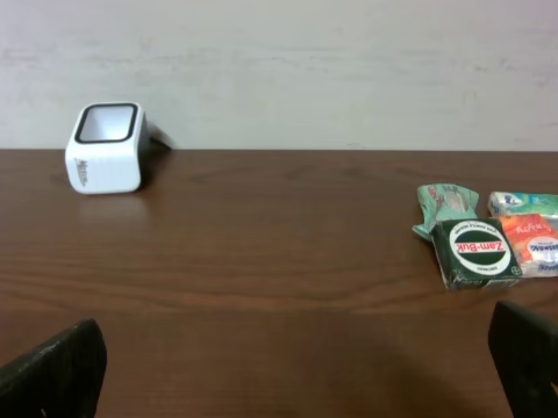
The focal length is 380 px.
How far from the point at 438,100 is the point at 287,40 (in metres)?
0.24

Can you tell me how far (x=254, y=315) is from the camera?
0.32 m

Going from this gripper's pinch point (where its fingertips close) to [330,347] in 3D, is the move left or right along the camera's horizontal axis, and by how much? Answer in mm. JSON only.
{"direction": "right", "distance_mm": 38}

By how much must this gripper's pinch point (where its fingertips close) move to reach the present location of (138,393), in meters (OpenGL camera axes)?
(-0.098, -0.093, -0.166)

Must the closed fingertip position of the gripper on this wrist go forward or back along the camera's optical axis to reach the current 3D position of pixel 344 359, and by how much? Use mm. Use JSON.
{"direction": "forward", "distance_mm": 187}

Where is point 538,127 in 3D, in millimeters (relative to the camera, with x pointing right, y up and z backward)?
(410, 129, -580)

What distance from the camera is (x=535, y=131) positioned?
0.58 metres

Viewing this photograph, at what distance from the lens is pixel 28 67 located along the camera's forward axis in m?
0.56

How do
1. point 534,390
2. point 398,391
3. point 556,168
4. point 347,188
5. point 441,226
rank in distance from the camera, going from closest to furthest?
point 534,390 → point 398,391 → point 441,226 → point 347,188 → point 556,168

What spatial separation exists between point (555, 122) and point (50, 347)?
712 mm

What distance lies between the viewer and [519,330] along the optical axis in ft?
0.26

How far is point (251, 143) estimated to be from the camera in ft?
2.00

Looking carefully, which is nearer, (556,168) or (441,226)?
(441,226)

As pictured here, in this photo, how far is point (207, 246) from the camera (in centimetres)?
39.9

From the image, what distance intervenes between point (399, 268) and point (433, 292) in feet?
0.13

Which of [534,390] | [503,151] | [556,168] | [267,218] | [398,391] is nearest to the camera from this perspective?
[534,390]

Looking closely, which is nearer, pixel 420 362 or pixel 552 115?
pixel 420 362

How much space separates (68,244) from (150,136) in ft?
0.84

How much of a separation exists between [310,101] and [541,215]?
33.7 centimetres

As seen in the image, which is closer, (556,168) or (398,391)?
(398,391)

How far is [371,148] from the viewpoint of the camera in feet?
1.99

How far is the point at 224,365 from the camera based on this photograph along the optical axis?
279mm

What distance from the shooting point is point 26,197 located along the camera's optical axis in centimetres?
48.9

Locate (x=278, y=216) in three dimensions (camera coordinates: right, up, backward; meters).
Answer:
(0.000, -0.009, -0.449)

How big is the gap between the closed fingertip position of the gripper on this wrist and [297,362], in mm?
202

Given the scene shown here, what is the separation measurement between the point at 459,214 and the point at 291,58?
1.041ft

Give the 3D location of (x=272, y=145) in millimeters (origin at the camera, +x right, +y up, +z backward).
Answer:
(-10, 102, -609)
